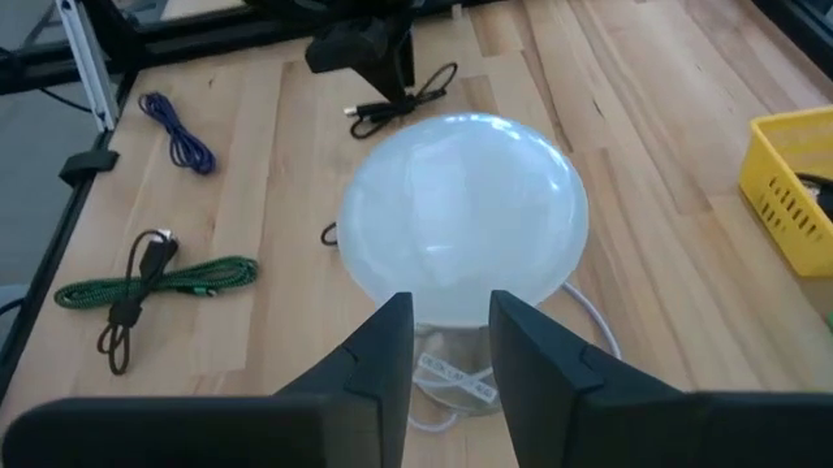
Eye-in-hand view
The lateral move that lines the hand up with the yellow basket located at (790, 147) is 27 centimeters to the right.
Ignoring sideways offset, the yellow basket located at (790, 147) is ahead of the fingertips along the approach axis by 22 centimeters.
